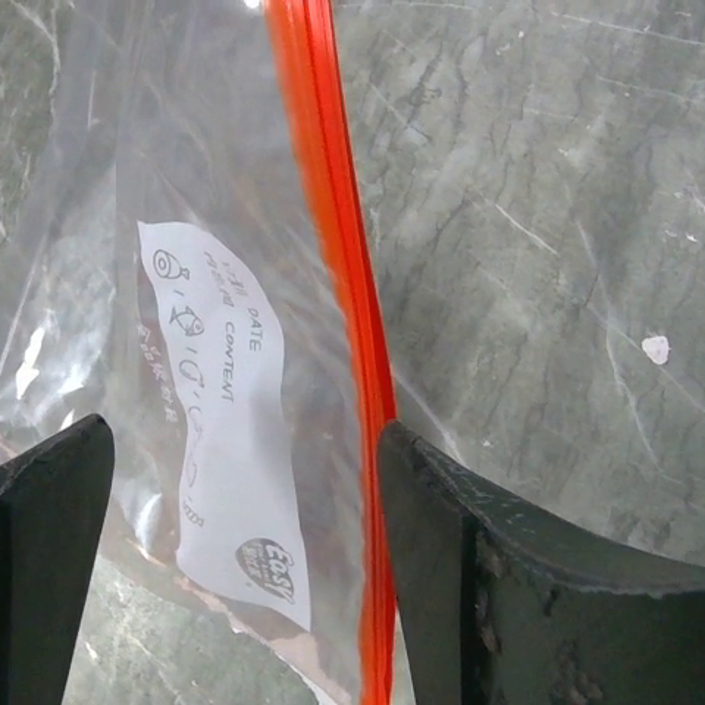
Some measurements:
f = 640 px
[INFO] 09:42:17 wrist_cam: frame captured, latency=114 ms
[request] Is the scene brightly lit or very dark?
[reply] Brightly lit
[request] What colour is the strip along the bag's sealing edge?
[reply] The strip is bright orange-red.
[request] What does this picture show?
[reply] A clear plastic zip-top bag with a white printed label lies on a grey, marble-patterned surface between two dark gripper fingers.
[request] which way to nudge the arm for the zip-top bag at x=72, y=221, left or right
Format: JSON
[reply] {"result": "left"}
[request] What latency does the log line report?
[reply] The log line reports a latency of 114 ms.
